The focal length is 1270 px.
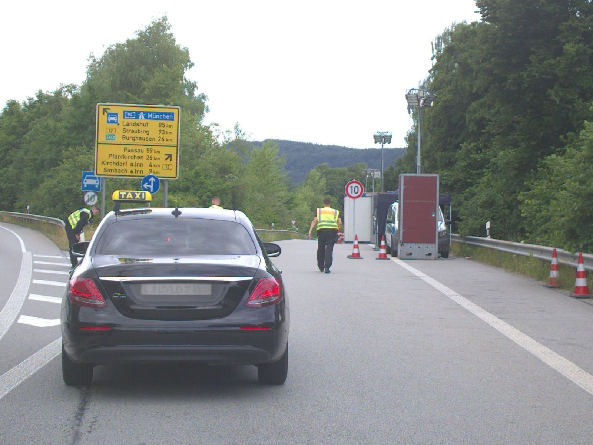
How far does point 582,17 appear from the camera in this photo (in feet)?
138

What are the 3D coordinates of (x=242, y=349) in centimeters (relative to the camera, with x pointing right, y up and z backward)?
(-40, -94, -943)

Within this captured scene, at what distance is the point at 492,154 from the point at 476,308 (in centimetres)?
3691

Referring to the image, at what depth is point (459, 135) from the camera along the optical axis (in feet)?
196

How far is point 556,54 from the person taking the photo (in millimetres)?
40087

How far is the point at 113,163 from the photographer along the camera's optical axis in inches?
1979

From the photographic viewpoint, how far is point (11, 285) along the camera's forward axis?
75.6 feet

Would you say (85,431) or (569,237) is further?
(569,237)

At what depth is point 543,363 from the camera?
12489mm

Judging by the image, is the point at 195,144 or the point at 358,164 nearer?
the point at 358,164

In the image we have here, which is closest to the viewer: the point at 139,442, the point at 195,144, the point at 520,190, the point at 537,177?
the point at 139,442

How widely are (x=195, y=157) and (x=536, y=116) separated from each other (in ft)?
73.8

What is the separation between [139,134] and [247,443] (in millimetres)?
41829

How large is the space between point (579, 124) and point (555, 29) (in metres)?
3.08

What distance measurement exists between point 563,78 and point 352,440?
32856mm

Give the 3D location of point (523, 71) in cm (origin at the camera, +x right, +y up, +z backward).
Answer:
(741, 490, -4157)

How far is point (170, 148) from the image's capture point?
166 feet

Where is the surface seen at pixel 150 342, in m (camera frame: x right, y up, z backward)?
(-1.07, -0.87, -9.32)

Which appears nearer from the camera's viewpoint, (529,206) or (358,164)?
(358,164)

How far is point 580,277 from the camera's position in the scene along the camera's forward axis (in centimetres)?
2458

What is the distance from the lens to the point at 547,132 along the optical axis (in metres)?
40.9

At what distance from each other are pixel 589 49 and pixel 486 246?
7.84 meters

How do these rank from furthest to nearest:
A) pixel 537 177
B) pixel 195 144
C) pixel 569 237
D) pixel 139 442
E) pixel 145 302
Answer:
pixel 195 144
pixel 537 177
pixel 569 237
pixel 145 302
pixel 139 442
